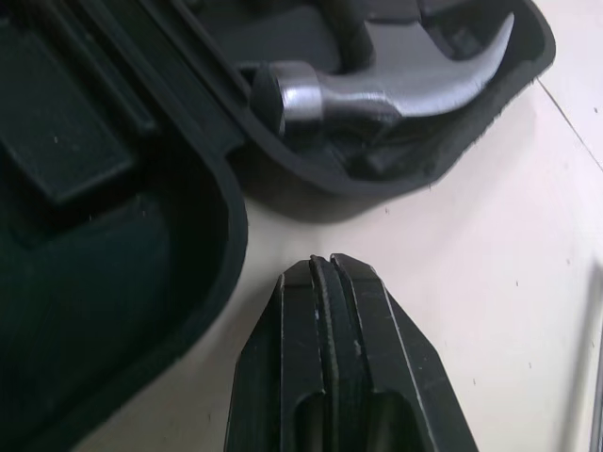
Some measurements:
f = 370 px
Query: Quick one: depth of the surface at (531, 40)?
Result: around 14.6 centimeters
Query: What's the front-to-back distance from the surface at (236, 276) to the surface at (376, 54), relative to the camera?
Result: around 4.0 centimeters
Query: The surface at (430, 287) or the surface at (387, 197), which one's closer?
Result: the surface at (387, 197)
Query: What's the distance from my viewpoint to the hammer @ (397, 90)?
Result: around 11.4 centimeters
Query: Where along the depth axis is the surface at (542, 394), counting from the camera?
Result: around 12.7 centimeters
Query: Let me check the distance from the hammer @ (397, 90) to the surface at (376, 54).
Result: around 1.6 centimeters
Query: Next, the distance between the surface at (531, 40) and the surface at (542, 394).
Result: around 13.3 centimeters
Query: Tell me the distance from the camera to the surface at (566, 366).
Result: around 13.5 centimeters
